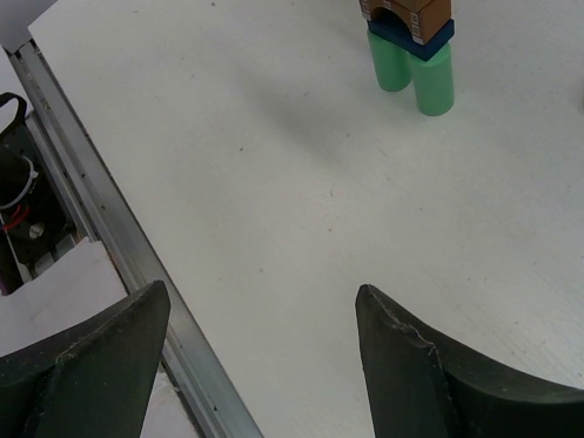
The blue wooden slab at (422, 48) and the brown wooden arch at (430, 22) are 20 millimeters apart.
The surface at (290, 284) and the surface at (253, 78) are 228 millimeters apart.
The surface at (519, 348) and the surface at (429, 356) are 246 millimeters apart.
The surface at (477, 297) and the surface at (109, 44) are 529 millimeters apart.
